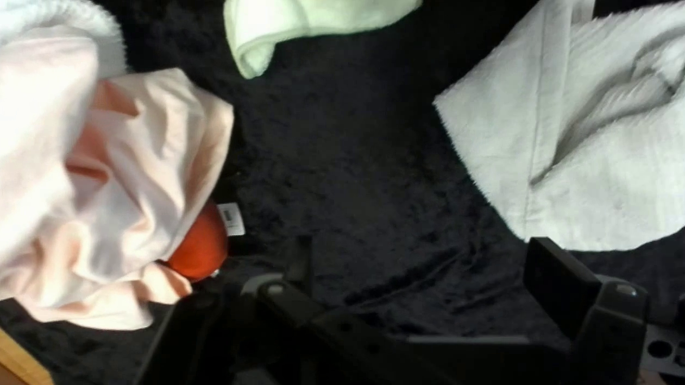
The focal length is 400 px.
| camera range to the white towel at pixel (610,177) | 265 millimeters. |
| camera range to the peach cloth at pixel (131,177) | 243 millimeters. |
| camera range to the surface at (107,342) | 452 millimeters. |
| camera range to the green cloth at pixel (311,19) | 266 millimeters. |
